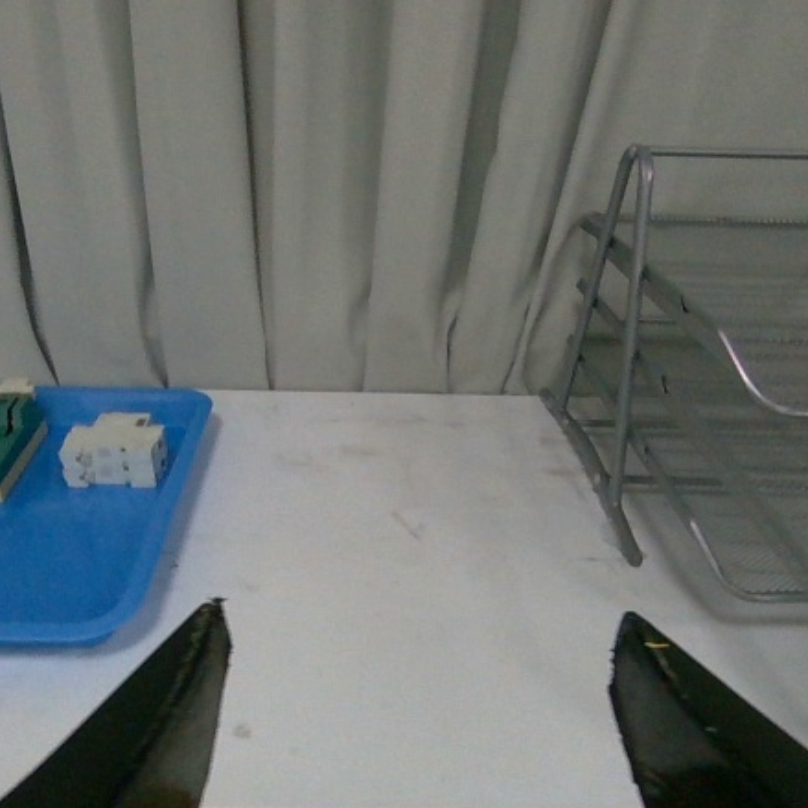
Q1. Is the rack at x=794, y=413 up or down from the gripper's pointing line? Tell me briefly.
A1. Move the gripper down.

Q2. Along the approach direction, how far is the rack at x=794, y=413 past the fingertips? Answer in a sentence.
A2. The axial distance from the jaws to the rack is 26.9 cm.

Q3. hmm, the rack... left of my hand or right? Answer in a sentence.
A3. To line up with the rack, the gripper must shift right.

